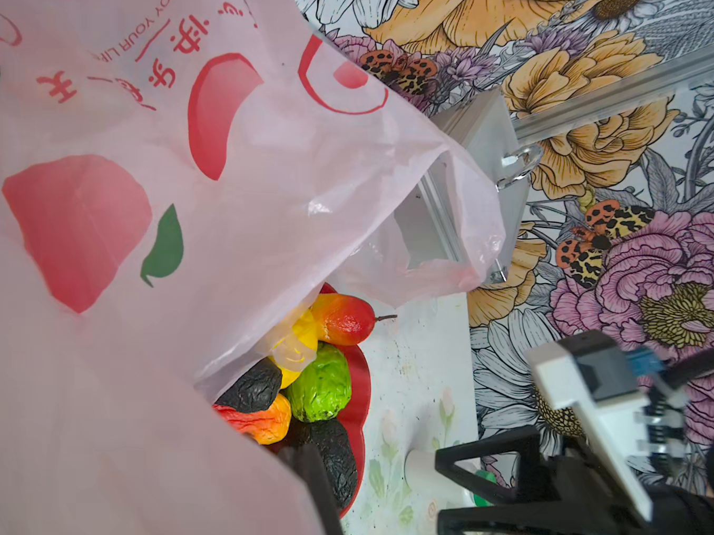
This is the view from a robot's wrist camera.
What's the distance between pixel (438, 501) and pixel (291, 355), in cm? Format: JSON
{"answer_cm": 44.6}

Tell me how far into the scene pixel (711, 162) sits, measured from the camera. I need it in cm. Format: JSON
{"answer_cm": 66.6}

Please compare pixel (291, 355) and pixel (709, 314) and say which is nearer to the camera. Format: JSON
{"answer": "pixel (291, 355)"}

Depth estimate for pixel (586, 354), please. I need it in cm. Format: JSON
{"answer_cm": 23.1}

Tell me: pixel (564, 460) or pixel (438, 501), which is nearer the camera? Format: JSON
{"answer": "pixel (564, 460)"}

Any idea how far pixel (586, 354) is from pixel (370, 40), in cm? Format: JSON
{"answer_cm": 51.1}

Pixel (370, 40) is how far from the camera, in cm? Format: JSON
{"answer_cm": 55.9}

Estimate the distance that separates pixel (711, 162) and pixel (564, 460). I need it in cm. Format: JSON
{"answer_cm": 66.0}

